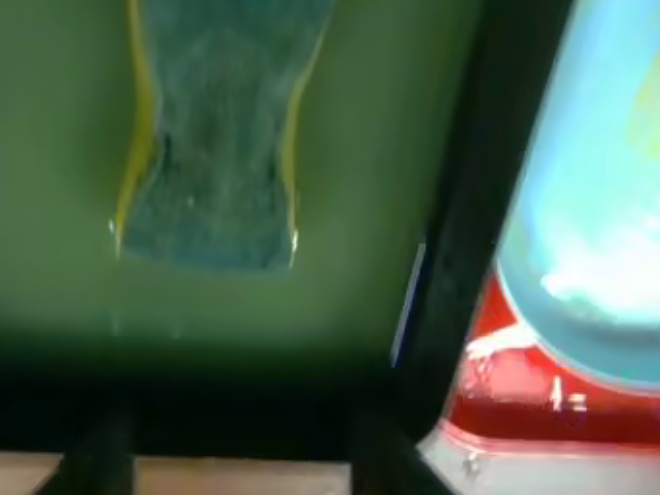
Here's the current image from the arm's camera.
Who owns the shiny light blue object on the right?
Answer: The photo can't tell us who owns it.
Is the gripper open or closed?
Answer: The gripper is open, with its two dark fingers spread apart.
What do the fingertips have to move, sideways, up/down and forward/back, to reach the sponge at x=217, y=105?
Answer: left: 0.7 centimetres / up: 2.5 centimetres / forward: 9.6 centimetres
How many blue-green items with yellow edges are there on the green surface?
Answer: There is one.
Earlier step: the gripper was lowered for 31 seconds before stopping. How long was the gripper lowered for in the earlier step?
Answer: 31 seconds
